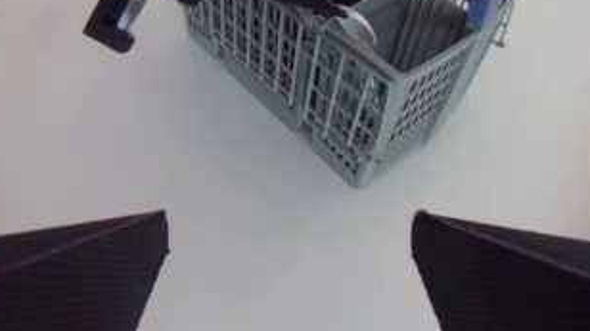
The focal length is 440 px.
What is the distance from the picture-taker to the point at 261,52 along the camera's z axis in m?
0.277

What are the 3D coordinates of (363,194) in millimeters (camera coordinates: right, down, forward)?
(46, 20, 295)

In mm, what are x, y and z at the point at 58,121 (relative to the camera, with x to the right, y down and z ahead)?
(-189, -31, 312)

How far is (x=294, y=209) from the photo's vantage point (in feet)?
0.941

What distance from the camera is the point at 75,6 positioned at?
38.4 cm

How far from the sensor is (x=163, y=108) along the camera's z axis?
1.064 feet

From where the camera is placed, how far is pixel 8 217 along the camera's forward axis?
0.873 feet

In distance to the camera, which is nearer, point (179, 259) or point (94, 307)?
point (94, 307)

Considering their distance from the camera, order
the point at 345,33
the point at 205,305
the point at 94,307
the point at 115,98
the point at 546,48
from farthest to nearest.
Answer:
1. the point at 546,48
2. the point at 115,98
3. the point at 205,305
4. the point at 345,33
5. the point at 94,307

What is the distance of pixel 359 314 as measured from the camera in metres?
0.252

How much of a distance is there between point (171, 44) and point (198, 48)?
26mm

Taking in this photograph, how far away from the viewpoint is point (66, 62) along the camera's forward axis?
34.4 cm

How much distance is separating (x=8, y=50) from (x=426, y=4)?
14.87 inches

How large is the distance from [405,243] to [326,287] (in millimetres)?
60

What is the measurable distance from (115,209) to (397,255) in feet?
0.617

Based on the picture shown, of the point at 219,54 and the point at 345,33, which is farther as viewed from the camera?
the point at 219,54

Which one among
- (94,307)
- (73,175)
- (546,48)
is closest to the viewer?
(94,307)

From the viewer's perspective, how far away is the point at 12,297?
0.157 ft

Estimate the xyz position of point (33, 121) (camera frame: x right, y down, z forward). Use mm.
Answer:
(-213, -30, 309)

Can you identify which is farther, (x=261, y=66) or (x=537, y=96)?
(x=537, y=96)

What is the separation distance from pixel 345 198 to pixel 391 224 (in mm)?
36

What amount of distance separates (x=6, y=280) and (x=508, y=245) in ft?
0.250

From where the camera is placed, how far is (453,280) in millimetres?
87
